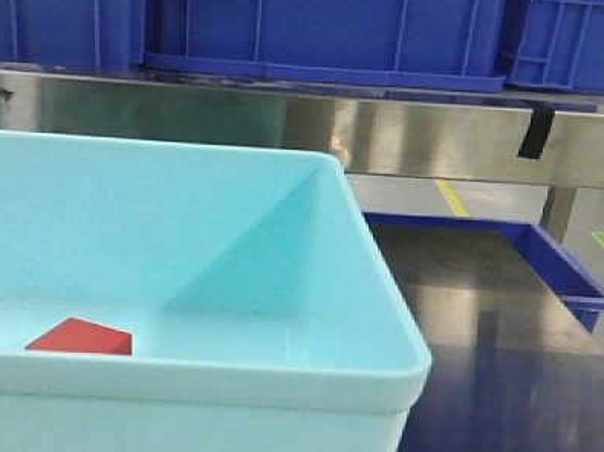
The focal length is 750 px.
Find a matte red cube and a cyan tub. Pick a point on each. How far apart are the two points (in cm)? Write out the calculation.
Matte red cube: at (80, 336), depth ≈ 34.0 cm
Cyan tub: at (219, 374), depth ≈ 22.1 cm
Offset in the image plane ≈ 6.8 cm
Depth offset = 34.0 - 22.1 = 11.9 cm
Distance = √(offset in the image plane² + depth offset²) = √(6.8² + 11.9²) = 13.7 cm
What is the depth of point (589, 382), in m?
0.423
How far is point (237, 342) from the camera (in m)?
0.422
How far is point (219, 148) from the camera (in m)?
0.416
